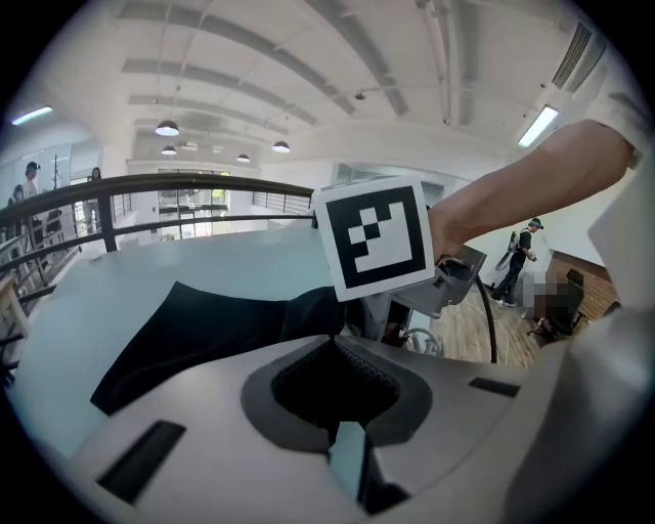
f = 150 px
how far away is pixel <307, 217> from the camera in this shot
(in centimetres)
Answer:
133.8
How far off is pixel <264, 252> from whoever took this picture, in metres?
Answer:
0.550
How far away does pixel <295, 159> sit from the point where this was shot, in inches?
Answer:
213.8
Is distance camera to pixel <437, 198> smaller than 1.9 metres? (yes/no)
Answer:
No.
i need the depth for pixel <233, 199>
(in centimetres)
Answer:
669.3
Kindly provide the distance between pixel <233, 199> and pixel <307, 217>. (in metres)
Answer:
7.539
